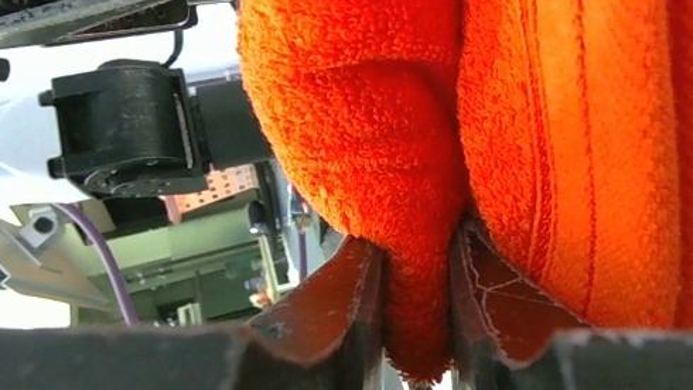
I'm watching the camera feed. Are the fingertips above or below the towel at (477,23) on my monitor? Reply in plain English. The fingertips appear below the towel at (477,23) in the frame.
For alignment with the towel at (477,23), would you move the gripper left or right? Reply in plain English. With the gripper as reference, the towel at (477,23) sits to the right.
